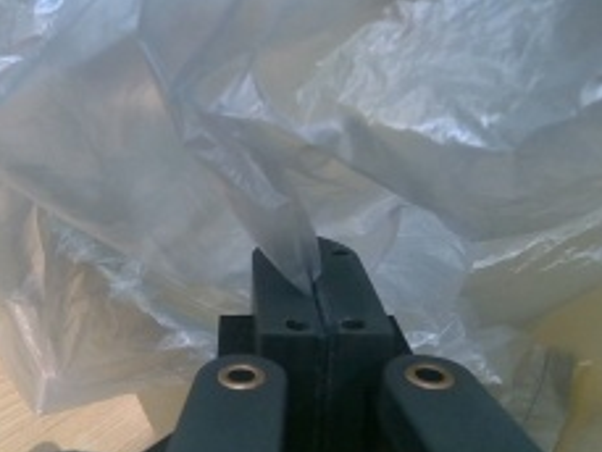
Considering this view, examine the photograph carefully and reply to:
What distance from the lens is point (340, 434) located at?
0.271ft

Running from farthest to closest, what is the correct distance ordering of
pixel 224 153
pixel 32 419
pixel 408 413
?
1. pixel 32 419
2. pixel 224 153
3. pixel 408 413

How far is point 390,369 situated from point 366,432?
0.013 m

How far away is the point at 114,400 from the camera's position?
26.1 cm

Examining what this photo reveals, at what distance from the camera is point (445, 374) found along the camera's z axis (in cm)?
7.5

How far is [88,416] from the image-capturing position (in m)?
0.255

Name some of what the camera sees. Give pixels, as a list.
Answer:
- bag (314, 95)

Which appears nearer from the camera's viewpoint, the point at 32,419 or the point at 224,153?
the point at 224,153

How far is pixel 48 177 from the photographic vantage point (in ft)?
0.359

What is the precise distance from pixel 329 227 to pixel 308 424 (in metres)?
0.045

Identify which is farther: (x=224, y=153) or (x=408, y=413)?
(x=224, y=153)

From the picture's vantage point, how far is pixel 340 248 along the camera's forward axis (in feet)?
0.362

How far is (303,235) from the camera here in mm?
98

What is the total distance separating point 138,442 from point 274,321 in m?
0.197

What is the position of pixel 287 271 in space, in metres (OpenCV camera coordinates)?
(-0.003, 0.008, 0.098)

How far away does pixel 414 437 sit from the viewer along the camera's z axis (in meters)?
0.064

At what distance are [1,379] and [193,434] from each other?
0.836 feet

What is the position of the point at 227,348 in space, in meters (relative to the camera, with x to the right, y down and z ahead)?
(-0.012, 0.020, 0.091)
